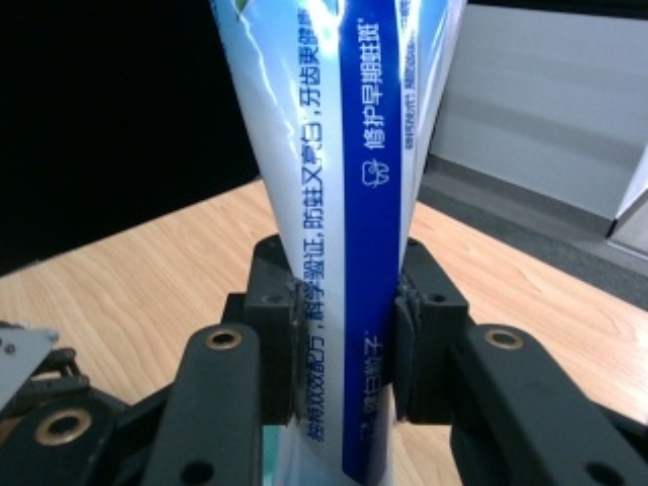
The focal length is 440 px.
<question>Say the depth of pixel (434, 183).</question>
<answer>1.845 m.</answer>
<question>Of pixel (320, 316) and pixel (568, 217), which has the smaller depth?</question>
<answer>Pixel (320, 316).</answer>
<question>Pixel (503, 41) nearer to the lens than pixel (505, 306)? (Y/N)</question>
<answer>N.</answer>
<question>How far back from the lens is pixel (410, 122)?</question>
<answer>0.074 m.</answer>
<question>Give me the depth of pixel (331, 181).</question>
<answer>0.075 m.</answer>
